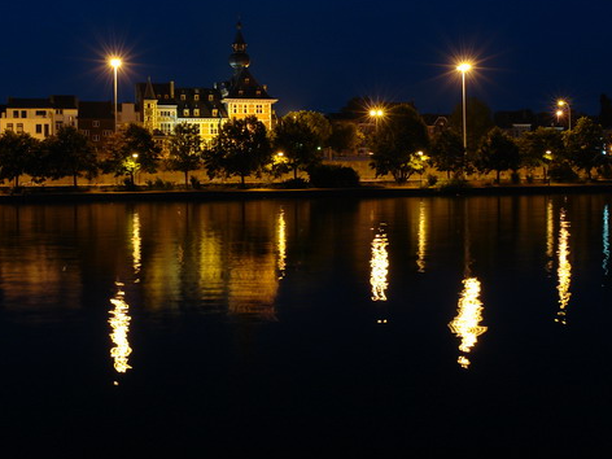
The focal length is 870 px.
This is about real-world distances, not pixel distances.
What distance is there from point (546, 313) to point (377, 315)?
3.40 metres

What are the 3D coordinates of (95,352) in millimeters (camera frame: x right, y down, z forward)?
(-3448, 2005, 14127)

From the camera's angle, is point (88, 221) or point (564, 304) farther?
point (88, 221)

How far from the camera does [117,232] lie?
1430 inches

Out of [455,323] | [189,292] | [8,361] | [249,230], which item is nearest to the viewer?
[8,361]

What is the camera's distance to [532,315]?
17.4m

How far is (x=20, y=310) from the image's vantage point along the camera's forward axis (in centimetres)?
1789

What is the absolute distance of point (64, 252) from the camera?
94.0 ft

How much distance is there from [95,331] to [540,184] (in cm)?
6719

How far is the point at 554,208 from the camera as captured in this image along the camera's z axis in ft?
172

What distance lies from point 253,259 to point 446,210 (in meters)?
26.4

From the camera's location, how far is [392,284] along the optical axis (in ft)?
70.4

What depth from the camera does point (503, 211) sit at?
1960 inches

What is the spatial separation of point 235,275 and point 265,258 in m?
3.86

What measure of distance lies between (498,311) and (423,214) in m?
29.8

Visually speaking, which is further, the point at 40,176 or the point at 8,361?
the point at 40,176

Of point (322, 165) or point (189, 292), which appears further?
point (322, 165)

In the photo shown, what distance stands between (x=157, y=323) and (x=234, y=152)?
61.4 m

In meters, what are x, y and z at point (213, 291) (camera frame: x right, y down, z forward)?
(-2.19, 1.45, 20.45)

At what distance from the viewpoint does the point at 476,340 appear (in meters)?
15.2

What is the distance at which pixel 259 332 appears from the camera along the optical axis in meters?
15.7

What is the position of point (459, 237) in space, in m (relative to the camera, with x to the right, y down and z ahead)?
(5.88, 0.31, 33.85)

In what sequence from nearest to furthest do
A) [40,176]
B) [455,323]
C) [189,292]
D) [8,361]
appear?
[8,361] → [455,323] → [189,292] → [40,176]
